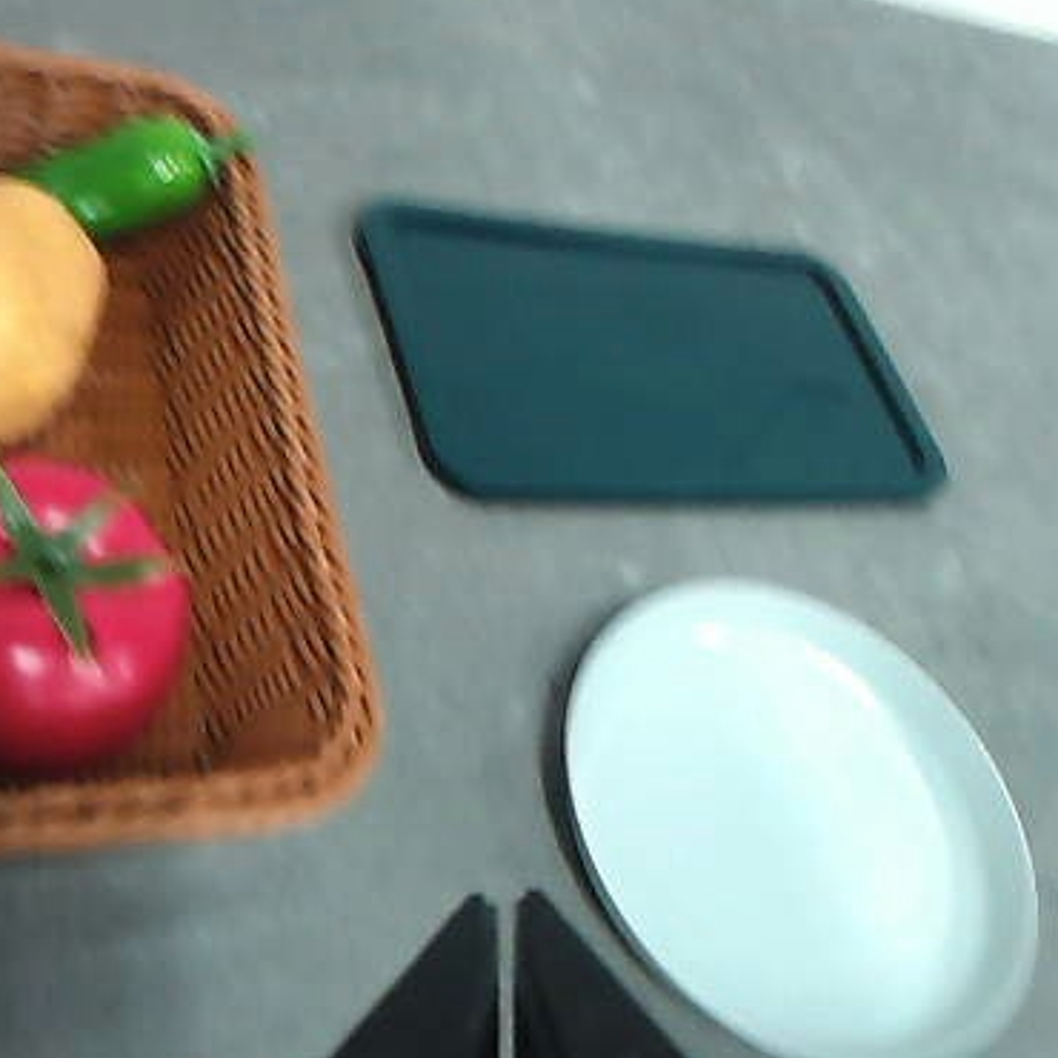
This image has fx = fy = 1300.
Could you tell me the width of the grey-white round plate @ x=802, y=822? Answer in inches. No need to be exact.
7 in
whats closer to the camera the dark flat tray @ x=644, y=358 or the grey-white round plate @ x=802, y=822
the grey-white round plate
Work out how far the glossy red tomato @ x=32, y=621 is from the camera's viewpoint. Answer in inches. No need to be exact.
12 in
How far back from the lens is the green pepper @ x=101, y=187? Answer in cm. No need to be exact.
43 cm
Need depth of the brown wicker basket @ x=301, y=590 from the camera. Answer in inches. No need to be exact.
15 in
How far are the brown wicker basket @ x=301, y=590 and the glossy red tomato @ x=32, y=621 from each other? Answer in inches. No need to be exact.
3 in
